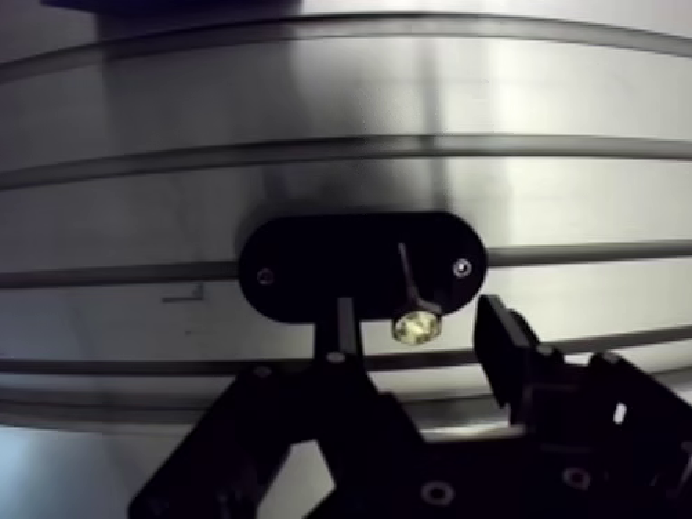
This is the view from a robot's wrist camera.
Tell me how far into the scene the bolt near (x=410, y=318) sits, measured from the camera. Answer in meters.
0.181 meters
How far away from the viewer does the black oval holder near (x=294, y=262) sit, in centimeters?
21.5 centimeters
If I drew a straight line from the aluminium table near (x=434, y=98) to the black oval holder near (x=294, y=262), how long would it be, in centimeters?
8.7 centimeters
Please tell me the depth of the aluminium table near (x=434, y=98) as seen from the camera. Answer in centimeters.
20.3 centimeters
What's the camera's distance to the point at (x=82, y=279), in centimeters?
22.9 centimeters
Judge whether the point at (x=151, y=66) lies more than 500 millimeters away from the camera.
no
